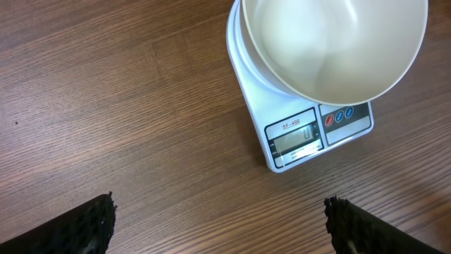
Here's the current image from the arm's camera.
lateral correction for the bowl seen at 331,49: Right 11.7 centimeters
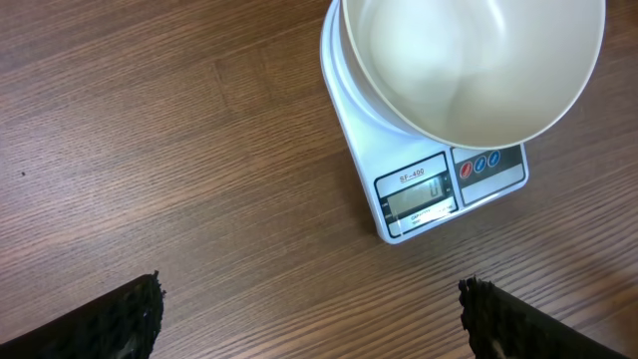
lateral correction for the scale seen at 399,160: Right 6.5 centimeters
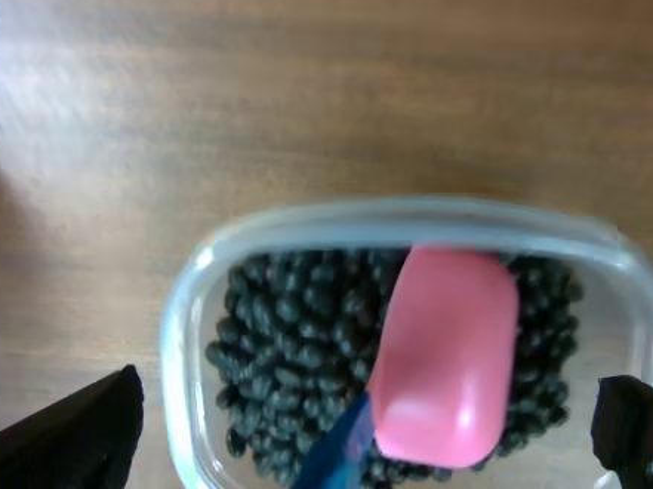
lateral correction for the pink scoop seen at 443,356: Right 2.1 centimeters
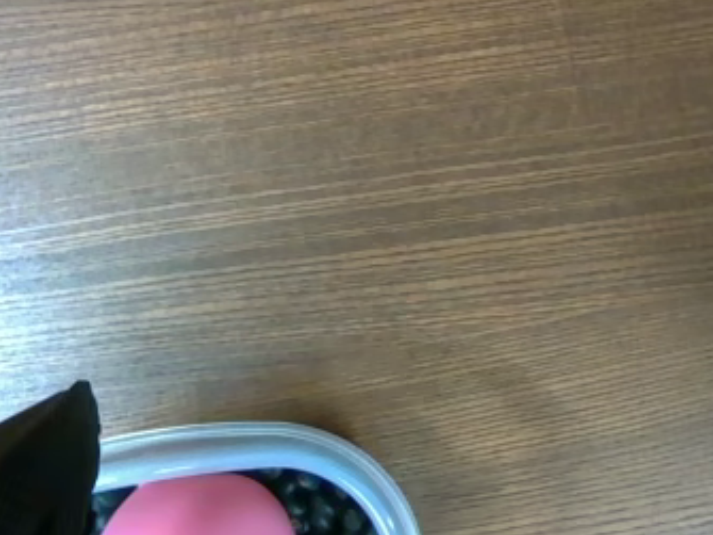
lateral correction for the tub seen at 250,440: Left 5.4 centimeters
